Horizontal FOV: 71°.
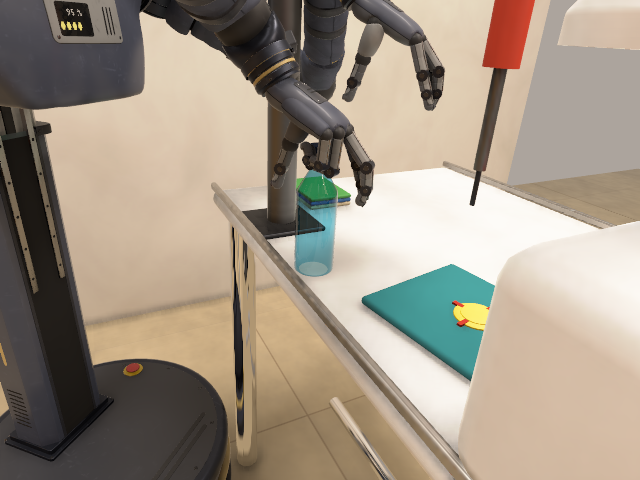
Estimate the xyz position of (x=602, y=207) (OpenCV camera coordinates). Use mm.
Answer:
(2151, -247, 3386)

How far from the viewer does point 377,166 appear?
6.813 ft

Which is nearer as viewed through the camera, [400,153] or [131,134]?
[131,134]

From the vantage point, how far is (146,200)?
1.659 metres

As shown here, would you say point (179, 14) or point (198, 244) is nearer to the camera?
point (179, 14)

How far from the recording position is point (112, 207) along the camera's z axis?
1.614m

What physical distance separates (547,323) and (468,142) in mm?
2194

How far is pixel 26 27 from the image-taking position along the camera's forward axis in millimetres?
529

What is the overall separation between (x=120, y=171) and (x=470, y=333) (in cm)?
143.2

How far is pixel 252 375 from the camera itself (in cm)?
110.1

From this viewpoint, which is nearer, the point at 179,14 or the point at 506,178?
the point at 179,14

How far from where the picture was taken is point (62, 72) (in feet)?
1.877

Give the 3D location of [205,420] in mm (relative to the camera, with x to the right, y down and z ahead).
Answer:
(-266, 419, 1033)

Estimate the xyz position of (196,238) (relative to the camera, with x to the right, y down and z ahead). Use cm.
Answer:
(-50.3, -0.6, 181.1)

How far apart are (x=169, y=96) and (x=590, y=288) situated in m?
1.568

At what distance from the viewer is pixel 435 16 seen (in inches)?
74.77

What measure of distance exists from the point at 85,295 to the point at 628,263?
1.810 metres

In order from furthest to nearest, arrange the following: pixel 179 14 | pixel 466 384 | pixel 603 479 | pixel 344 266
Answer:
1. pixel 179 14
2. pixel 344 266
3. pixel 466 384
4. pixel 603 479

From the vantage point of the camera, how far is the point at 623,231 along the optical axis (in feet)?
0.974

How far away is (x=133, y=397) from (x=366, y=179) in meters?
0.873

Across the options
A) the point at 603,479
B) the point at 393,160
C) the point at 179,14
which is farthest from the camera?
the point at 393,160

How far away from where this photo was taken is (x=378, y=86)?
1910 mm

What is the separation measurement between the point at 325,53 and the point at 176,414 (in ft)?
2.805
